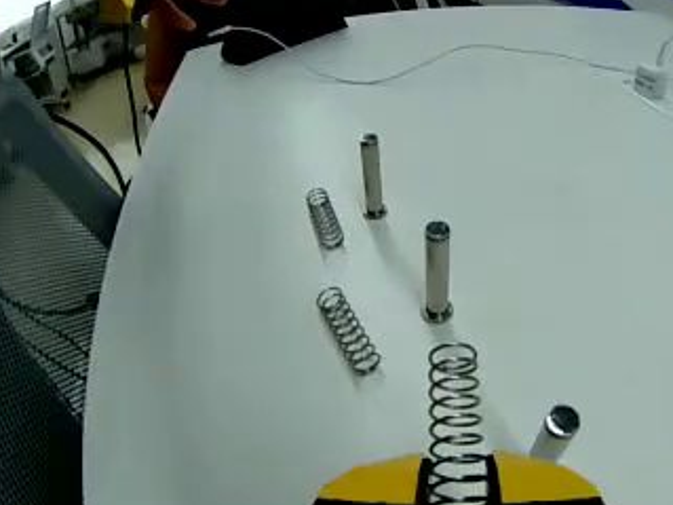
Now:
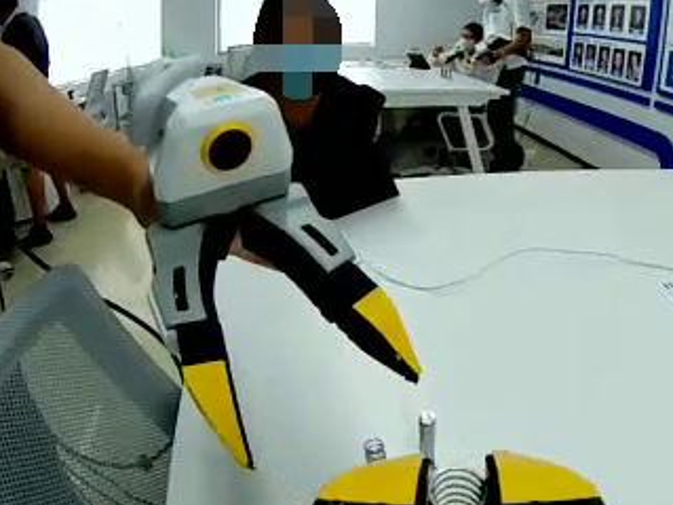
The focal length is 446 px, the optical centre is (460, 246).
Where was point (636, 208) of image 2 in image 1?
[590, 31]
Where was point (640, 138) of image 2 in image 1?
[597, 4]
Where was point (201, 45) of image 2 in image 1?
out of view
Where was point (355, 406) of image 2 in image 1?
[299, 175]
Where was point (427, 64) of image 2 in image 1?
out of view
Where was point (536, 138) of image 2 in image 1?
hidden
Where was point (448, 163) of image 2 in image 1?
hidden
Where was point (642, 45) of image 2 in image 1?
out of view
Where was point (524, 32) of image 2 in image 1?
out of view
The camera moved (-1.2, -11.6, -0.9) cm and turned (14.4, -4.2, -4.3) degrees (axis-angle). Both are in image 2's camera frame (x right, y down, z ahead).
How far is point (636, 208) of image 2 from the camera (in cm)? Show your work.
In image 1: (590, 31)
Lens distortion: too large to triangulate
Estimated depth ~ 82.7 cm
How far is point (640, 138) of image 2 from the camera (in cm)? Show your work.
In image 1: (597, 4)
Lens distortion: too large to triangulate
Estimated depth ~ 293.2 cm
